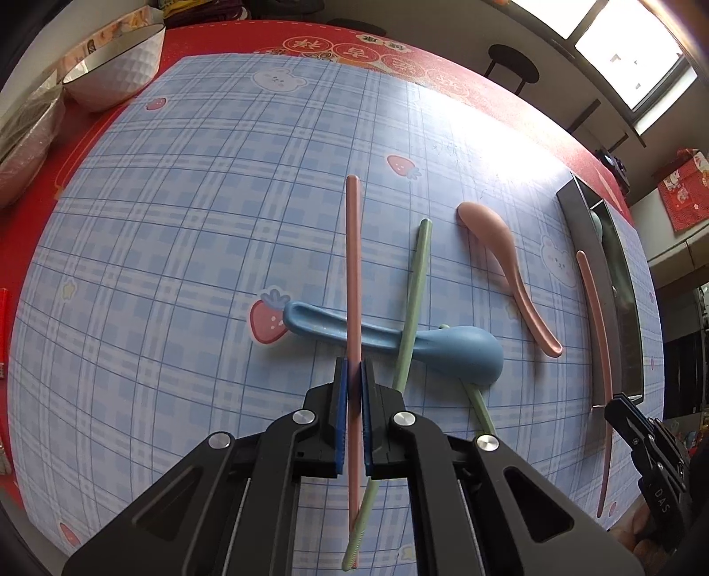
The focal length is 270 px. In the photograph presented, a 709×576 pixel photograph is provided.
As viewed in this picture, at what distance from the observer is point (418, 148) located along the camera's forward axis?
0.719ft

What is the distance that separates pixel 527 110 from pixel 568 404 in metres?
0.52

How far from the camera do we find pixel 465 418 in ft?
0.49

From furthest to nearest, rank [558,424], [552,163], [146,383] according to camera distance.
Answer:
[552,163], [558,424], [146,383]

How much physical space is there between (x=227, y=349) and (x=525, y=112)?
594 mm

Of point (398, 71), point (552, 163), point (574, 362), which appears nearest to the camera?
point (574, 362)

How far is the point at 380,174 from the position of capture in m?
0.20

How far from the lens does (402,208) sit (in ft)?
0.62

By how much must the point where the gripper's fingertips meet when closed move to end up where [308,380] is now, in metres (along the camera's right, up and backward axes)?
(-0.023, -0.011, -0.009)

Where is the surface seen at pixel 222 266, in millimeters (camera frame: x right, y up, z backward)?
(-77, 17, -147)

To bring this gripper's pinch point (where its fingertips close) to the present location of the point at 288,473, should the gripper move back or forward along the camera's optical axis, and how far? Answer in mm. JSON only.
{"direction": "back", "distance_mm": 75}

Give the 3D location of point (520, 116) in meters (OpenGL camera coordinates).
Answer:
(0.296, 0.314, -0.335)

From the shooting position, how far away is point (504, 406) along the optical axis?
6.26 inches

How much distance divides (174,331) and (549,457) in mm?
291

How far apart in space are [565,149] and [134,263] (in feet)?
2.17

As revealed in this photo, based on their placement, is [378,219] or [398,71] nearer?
[378,219]

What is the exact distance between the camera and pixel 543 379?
0.17 metres

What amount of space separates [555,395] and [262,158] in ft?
1.00

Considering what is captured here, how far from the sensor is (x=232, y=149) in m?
0.17

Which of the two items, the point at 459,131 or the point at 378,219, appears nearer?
the point at 378,219

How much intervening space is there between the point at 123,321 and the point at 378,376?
0.519 feet

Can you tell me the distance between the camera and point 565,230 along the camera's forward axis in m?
0.25

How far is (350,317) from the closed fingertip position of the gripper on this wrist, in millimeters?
26

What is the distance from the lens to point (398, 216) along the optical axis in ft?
0.61

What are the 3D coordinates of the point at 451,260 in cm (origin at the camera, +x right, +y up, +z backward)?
(7.1, 2.5, -18.5)

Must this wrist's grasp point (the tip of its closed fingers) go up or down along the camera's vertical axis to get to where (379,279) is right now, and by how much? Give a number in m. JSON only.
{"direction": "up", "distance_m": 0.044}

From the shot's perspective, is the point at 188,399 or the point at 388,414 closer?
the point at 388,414
